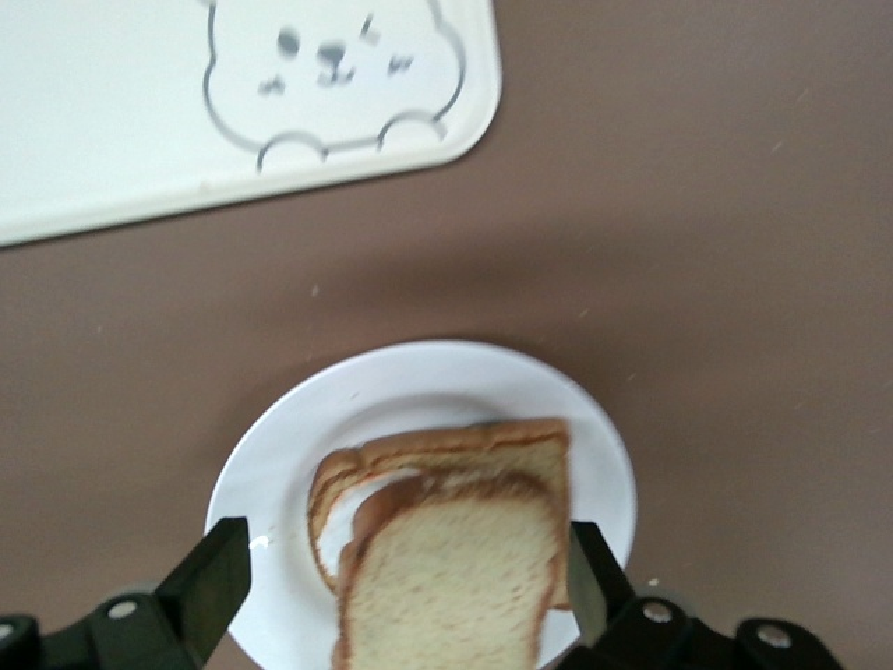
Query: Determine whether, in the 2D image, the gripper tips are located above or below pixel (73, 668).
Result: Above.
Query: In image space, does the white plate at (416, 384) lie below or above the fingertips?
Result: Above.
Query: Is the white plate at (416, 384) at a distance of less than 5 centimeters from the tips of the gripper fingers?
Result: No.
